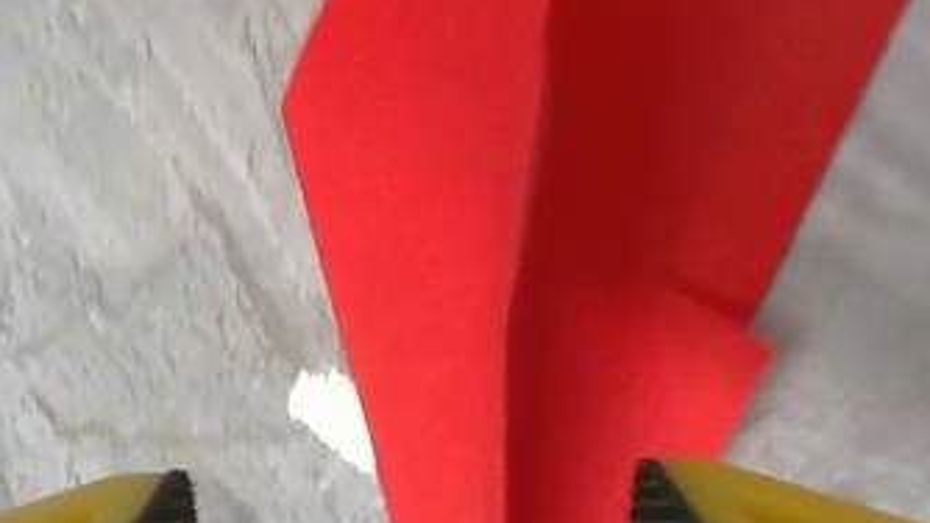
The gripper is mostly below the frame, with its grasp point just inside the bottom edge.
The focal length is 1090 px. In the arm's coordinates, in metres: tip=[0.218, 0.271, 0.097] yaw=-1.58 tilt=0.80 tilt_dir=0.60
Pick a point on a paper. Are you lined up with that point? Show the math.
Paper: at (455, 137)
Where the gripper would land if lowered vertically: (692, 424)
Gap right in the image ≈ -0.038 m
Gap up in the image ≈ 0.049 m
Image right, in the arm's axes = (cos(yaw), sin(yaw)) = (cos(-1.58), sin(-1.58)) = (-0.009, -1.000)
Image up, in the arm's axes = (-sin(yaw), cos(yaw)) = (1.000, -0.009)
Move = gap right * image right + gap up * image up = -0.038 * (-0.009, -1.000) + 0.049 * (1.000, -0.009) = (0.049, 0.038) m
New position = tip + move = (0.218, 0.271) + (0.049, 0.038) = (0.267, 0.309) m
Length of the move = sqrt(0.049^2 + 0.038^2) = 0.062 m
Lined up (within 0.02 m)? 0.062 >= 0.02, so no
